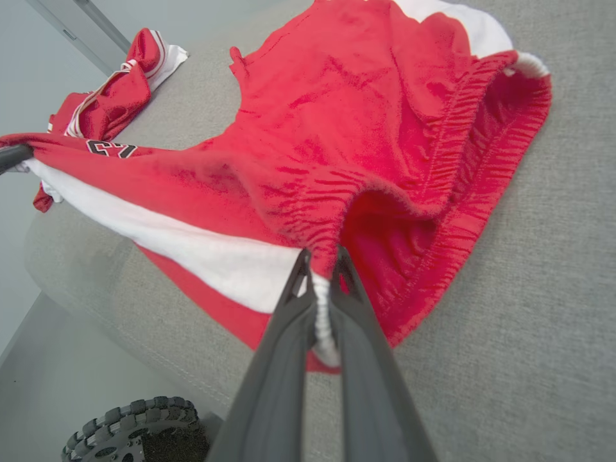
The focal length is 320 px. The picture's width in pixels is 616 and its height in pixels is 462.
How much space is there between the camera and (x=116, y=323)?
28.7 centimetres

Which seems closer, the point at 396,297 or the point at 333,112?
the point at 396,297

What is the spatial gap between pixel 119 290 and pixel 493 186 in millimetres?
315

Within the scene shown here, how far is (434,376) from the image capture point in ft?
0.476

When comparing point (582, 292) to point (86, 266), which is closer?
point (582, 292)

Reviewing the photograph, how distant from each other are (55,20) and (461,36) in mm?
1244

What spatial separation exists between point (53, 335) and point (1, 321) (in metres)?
0.188

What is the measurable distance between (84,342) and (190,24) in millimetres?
963

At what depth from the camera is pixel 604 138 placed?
0.480 feet

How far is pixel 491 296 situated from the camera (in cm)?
14.4

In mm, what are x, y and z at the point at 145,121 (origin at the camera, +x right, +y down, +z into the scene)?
(-220, -149, 430)

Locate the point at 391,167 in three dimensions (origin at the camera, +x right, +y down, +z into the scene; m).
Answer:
(0.049, -0.037, 0.185)

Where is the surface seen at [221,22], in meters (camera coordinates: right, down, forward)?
(-0.241, -0.584, 0.874)

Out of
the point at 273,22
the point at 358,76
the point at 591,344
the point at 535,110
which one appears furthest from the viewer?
the point at 273,22

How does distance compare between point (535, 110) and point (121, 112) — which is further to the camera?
point (121, 112)

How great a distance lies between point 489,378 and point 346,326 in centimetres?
10.2

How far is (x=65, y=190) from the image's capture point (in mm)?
217

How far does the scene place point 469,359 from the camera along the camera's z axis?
0.459 ft

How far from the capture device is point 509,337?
135 mm

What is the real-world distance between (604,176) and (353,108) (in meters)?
0.149

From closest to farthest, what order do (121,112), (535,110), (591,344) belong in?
(591,344) → (535,110) → (121,112)

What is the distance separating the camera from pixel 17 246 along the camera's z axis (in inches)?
37.05

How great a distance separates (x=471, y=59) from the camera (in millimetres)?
178
